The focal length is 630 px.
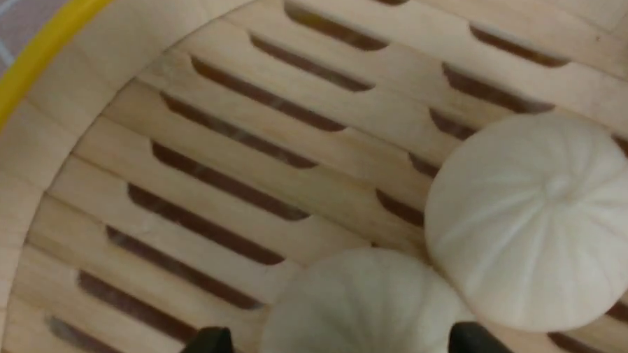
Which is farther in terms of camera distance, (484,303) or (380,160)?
(380,160)

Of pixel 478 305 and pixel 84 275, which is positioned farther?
pixel 84 275

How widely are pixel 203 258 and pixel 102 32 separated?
67mm

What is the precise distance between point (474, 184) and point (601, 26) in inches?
2.74

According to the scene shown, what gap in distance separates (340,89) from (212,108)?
1.55 inches

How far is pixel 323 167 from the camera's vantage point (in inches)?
7.28

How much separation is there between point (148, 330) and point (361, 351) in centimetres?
7.2

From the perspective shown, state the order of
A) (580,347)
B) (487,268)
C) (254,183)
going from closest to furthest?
(487,268) → (580,347) → (254,183)

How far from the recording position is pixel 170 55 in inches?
7.72

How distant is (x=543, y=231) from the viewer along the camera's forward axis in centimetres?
13.9

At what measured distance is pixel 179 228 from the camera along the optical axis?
18.4 centimetres

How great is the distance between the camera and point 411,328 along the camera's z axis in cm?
13.5

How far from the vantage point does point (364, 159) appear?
184mm

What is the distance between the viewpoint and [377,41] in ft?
0.64

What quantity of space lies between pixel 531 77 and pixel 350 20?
0.183 feet

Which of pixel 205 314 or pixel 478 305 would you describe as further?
pixel 205 314

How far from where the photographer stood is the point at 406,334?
134 millimetres

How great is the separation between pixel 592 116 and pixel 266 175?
0.09 m

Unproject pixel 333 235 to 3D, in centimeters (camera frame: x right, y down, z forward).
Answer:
(0.6, 1.7, 17.9)

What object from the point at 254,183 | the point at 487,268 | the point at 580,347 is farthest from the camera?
the point at 254,183

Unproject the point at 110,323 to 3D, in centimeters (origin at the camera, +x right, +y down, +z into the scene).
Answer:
(-5.8, 4.2, 17.8)

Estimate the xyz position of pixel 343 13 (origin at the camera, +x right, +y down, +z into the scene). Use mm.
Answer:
(9, -49, 196)

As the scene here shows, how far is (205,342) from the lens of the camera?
0.347 ft
